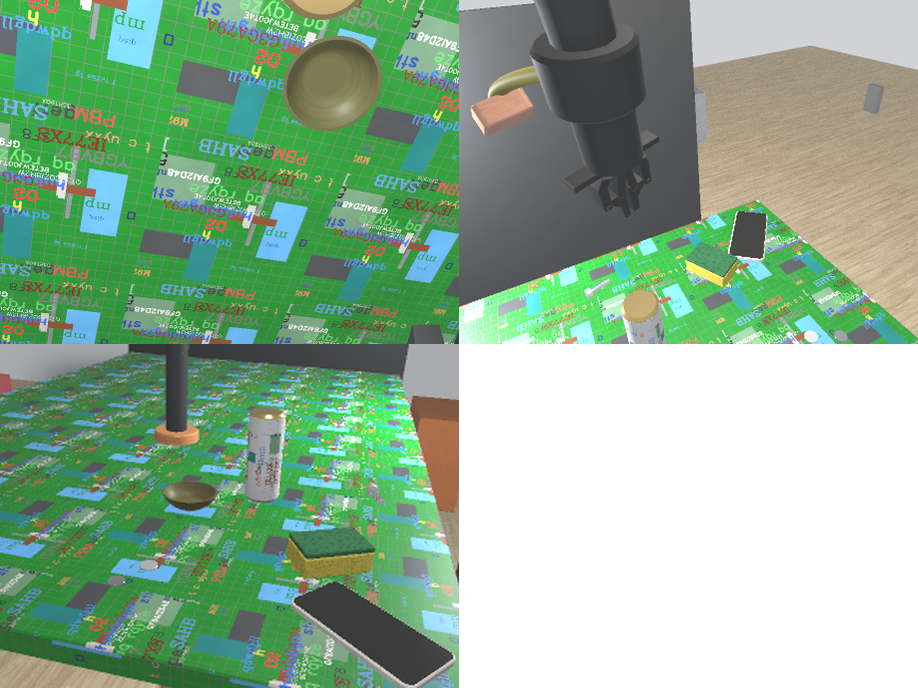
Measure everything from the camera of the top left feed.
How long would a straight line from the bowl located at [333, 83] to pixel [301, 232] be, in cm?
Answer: 16.1 cm
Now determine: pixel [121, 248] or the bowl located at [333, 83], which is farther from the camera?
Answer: pixel [121, 248]
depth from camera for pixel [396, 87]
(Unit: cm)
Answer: 44.7 cm
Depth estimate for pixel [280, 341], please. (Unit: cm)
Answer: 60.4 cm
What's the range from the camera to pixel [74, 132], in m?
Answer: 0.449 m
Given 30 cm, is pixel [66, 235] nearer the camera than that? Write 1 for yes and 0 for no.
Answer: 0
